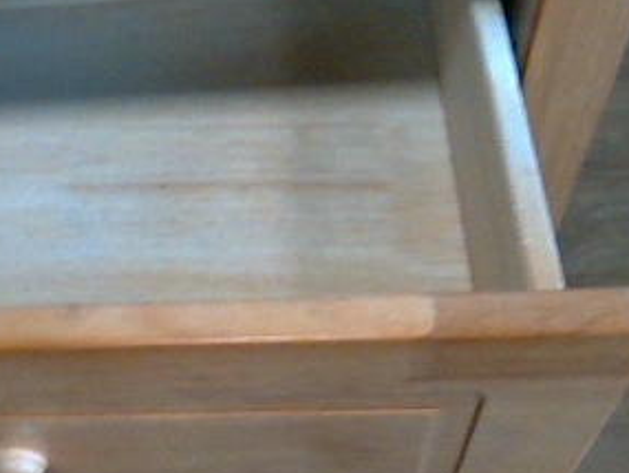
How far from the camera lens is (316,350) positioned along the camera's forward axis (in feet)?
0.748

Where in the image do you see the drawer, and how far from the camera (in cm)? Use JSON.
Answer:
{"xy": [84, 195], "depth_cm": 40.0}

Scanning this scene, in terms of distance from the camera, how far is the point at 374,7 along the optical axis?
1.543 ft

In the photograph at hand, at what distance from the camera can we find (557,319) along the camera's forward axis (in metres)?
0.228

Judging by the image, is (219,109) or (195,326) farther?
(219,109)

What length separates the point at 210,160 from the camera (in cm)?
41.2

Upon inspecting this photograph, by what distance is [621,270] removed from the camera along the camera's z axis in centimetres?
74.2

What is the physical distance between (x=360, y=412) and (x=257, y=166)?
0.179m

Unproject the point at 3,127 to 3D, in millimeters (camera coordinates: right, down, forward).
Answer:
(-153, -54, 424)

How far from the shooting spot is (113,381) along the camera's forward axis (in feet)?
0.778

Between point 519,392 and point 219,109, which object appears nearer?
point 519,392

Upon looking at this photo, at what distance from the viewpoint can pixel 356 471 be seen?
0.947ft

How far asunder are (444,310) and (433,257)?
0.148 m

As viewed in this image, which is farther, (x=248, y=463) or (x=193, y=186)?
(x=193, y=186)

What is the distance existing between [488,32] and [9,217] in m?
0.218

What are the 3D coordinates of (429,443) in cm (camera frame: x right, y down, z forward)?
(3.5, 6.4, 27.4)

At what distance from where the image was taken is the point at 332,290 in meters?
0.367

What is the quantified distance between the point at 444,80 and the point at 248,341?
0.230 meters
